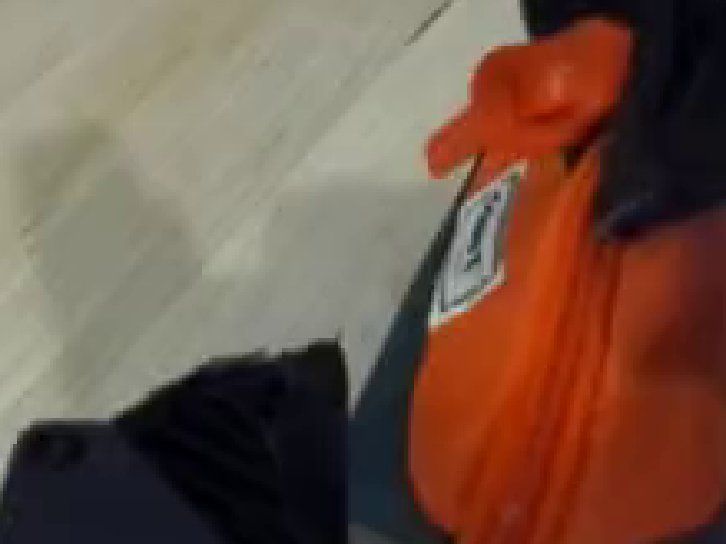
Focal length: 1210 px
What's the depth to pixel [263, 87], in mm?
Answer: 380 mm
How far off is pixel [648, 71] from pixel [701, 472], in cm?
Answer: 7.8 cm
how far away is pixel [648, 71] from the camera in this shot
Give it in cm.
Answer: 15.7 cm
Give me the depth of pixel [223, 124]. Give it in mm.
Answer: 370 mm
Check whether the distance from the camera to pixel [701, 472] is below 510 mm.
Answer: yes
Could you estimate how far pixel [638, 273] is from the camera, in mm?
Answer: 186 mm
